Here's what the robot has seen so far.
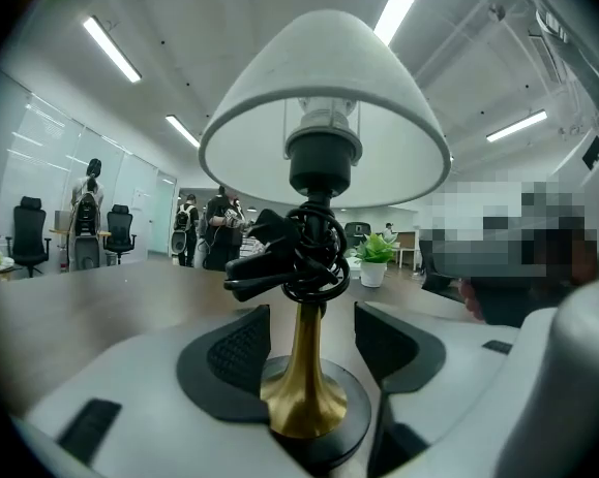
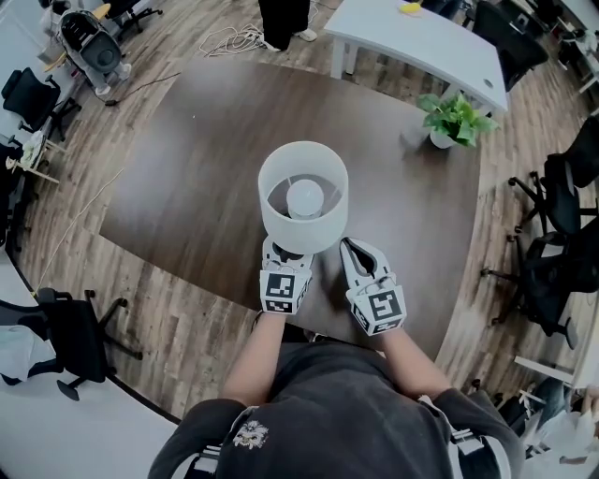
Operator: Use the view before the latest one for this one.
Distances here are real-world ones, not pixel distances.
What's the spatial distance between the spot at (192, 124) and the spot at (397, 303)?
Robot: Straight line: 511 cm.
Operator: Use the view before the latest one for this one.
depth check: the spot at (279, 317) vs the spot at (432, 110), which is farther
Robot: The spot at (432, 110) is more distant.
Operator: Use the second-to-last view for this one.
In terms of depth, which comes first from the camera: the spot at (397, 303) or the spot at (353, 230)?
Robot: The spot at (397, 303), I think.
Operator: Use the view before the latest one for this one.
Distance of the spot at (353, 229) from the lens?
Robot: Depth: 164 cm.
